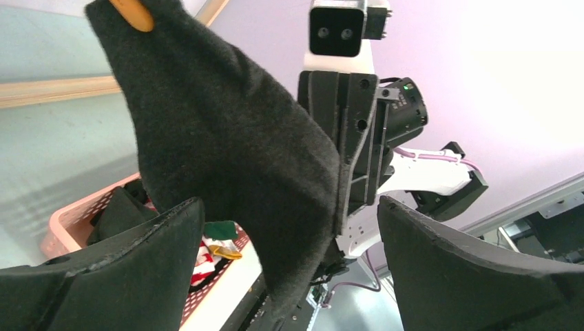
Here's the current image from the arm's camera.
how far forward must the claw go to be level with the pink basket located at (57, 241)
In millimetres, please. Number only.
66
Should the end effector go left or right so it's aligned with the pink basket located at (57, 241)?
left
